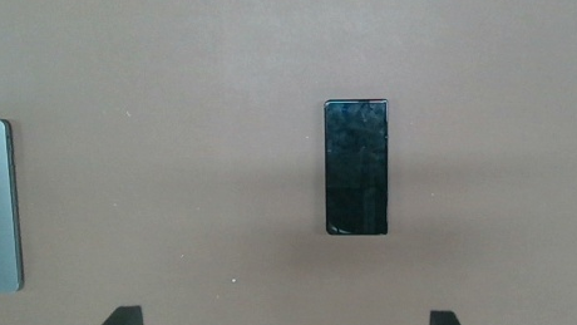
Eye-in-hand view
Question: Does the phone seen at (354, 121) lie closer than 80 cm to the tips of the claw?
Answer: Yep

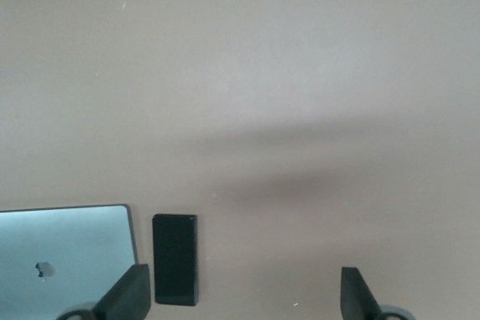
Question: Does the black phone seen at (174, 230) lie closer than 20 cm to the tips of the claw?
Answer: Nope

